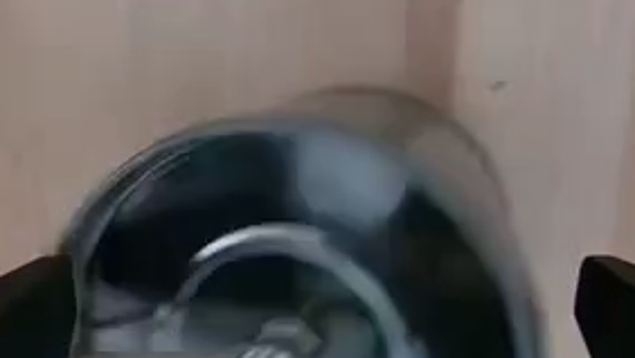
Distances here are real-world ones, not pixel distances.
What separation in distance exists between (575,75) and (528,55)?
1.4 centimetres

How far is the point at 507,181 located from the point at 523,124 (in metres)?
0.015

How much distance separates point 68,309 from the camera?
0.338 ft

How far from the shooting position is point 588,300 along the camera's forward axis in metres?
0.110

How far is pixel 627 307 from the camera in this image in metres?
0.099

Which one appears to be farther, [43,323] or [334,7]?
[334,7]

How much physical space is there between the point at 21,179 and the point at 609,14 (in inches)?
6.14

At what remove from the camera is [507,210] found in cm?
19.8

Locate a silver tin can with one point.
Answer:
(296, 329)

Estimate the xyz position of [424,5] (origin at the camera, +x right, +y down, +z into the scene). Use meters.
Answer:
(0.026, -0.043, 0.183)

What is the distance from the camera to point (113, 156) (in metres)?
0.188

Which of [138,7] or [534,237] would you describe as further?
[534,237]

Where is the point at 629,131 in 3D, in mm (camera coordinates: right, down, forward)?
(80, -12, 194)

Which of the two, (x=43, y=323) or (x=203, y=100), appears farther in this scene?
(x=203, y=100)

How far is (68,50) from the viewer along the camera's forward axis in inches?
7.07

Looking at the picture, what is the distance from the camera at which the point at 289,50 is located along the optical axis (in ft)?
0.601

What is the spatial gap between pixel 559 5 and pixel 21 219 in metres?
0.149

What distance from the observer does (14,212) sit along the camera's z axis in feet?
0.621
